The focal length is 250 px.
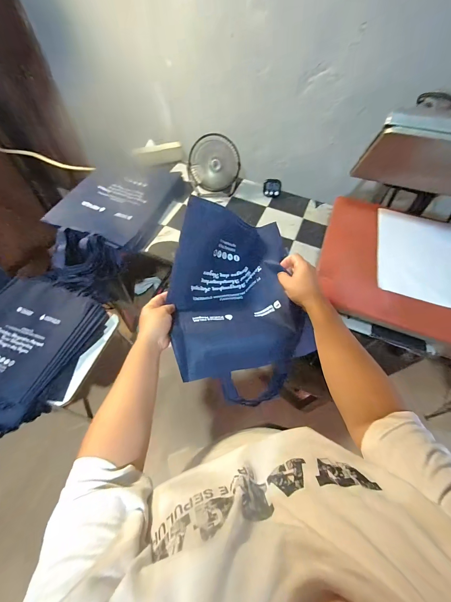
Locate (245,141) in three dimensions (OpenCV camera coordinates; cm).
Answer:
(7.9, -64.5, 101.9)

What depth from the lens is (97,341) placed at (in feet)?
3.303

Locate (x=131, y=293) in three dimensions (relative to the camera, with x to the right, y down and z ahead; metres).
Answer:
(-0.455, -0.036, 1.218)

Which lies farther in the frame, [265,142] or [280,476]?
[265,142]

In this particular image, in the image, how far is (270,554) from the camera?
0.601 feet

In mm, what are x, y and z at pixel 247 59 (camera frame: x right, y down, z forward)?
(73, -804, 839)

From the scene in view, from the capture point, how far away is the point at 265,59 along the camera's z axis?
0.828m

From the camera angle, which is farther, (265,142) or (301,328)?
(265,142)

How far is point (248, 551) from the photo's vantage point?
189mm

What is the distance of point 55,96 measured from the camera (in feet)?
3.642

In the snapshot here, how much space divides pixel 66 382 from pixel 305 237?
1027 mm

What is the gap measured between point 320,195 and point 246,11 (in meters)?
0.604

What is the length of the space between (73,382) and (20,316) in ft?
1.049

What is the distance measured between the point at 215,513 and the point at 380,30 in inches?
42.84

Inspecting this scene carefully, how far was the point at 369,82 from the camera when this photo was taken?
2.437 feet

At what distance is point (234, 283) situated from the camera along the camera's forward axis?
590mm

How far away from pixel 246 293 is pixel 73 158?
1.325 meters

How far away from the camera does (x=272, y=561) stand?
0.585 feet

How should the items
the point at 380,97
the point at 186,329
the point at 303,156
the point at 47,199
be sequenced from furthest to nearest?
the point at 47,199 → the point at 303,156 → the point at 380,97 → the point at 186,329

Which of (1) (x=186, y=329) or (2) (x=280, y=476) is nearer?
(2) (x=280, y=476)

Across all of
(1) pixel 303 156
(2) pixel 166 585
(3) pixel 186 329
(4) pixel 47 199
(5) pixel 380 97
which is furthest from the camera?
(4) pixel 47 199

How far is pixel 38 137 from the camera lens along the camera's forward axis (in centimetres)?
121.8

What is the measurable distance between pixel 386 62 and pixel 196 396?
1389mm
